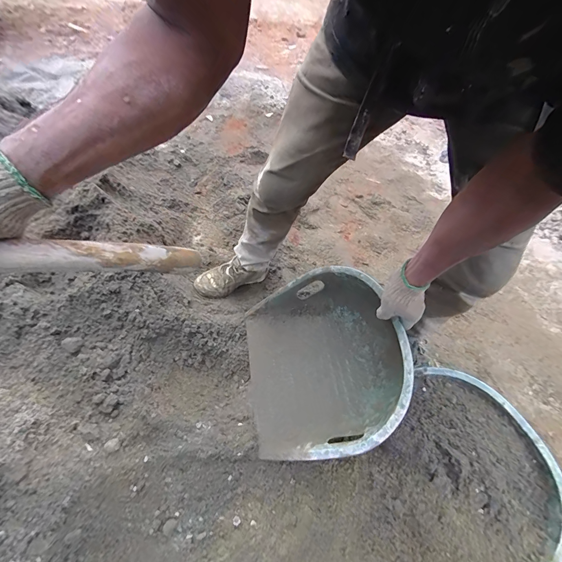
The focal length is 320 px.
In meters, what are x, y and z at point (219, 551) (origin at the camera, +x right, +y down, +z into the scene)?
(-0.127, 0.562, 0.657)

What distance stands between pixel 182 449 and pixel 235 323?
353mm

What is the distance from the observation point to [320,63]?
507 mm

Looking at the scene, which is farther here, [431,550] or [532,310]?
[532,310]

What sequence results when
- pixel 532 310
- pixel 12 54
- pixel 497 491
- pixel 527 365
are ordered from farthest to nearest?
pixel 12 54, pixel 532 310, pixel 527 365, pixel 497 491

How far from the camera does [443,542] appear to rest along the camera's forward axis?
0.583 metres

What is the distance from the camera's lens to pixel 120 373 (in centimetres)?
74.2

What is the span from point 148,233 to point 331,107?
2.146ft

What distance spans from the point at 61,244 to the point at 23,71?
230.2 cm

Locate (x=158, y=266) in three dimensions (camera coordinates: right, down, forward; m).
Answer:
(-0.144, -0.018, 0.373)

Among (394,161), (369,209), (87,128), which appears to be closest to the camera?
(87,128)

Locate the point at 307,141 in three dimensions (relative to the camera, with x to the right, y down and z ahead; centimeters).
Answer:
(4.7, -24.5, 55.6)

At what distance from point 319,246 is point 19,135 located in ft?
3.386

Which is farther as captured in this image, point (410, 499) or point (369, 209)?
point (369, 209)

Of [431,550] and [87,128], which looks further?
[431,550]

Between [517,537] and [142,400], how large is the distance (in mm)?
820

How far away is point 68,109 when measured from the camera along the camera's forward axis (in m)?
0.273

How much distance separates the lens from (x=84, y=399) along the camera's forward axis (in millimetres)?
687

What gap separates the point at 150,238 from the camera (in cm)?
93.6

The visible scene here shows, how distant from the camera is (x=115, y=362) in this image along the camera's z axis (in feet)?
2.452

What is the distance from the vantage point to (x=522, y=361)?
3.137 feet

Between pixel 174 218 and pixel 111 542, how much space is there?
0.928 m

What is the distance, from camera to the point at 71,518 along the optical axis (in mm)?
572
